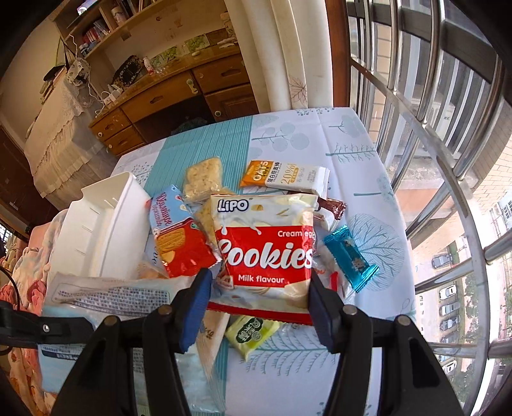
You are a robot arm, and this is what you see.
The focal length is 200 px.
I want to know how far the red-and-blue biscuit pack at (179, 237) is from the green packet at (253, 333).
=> 13.5 centimetres
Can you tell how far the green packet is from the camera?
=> 18.5 centimetres
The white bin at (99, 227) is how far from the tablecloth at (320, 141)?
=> 50.9 centimetres
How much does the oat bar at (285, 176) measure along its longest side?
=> 11.9 centimetres
